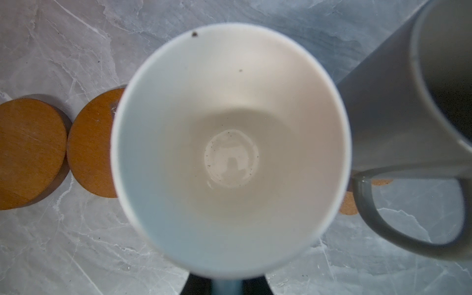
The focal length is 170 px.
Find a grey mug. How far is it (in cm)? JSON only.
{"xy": [398, 115], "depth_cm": 7.3}
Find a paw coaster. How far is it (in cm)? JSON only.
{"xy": [348, 204], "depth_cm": 16.6}
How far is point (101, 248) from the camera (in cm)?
16.4
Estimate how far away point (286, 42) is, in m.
0.06
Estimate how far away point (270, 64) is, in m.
0.07
